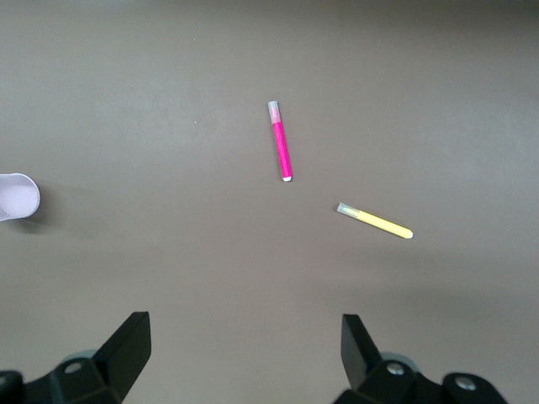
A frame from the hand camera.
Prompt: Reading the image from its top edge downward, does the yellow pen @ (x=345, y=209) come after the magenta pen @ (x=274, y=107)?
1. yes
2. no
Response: 1.

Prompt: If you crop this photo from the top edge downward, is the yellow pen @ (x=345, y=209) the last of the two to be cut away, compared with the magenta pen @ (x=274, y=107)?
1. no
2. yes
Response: 2.

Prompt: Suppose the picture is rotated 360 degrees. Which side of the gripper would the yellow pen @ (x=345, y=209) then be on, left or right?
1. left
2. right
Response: 2.

